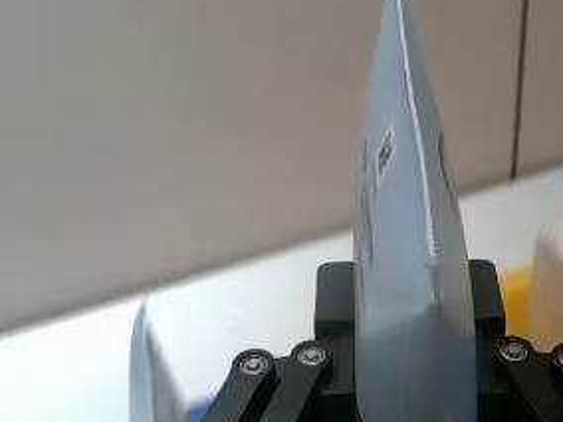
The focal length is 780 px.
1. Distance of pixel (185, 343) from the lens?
483 millimeters from the camera.
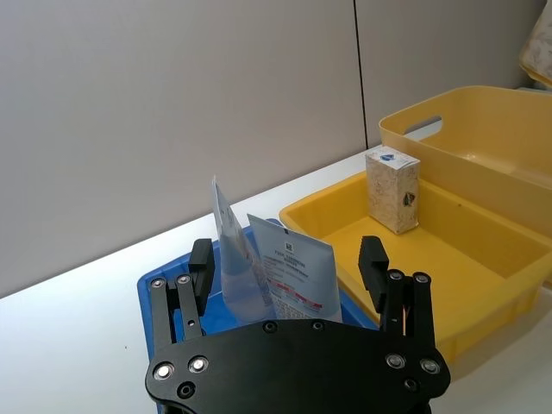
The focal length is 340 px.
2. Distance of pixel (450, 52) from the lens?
684 millimeters from the camera.
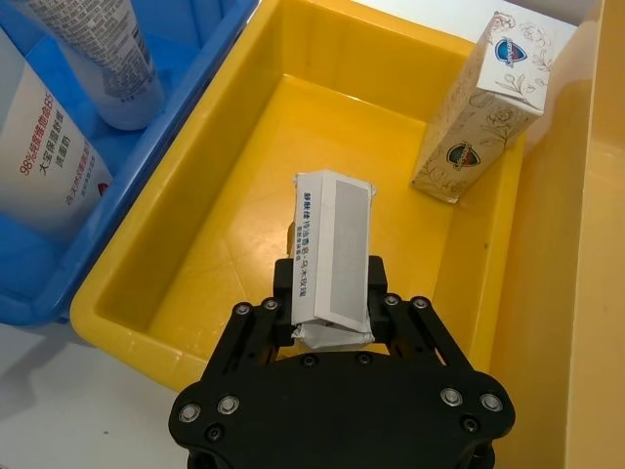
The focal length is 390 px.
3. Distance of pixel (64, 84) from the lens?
268 millimeters from the camera.
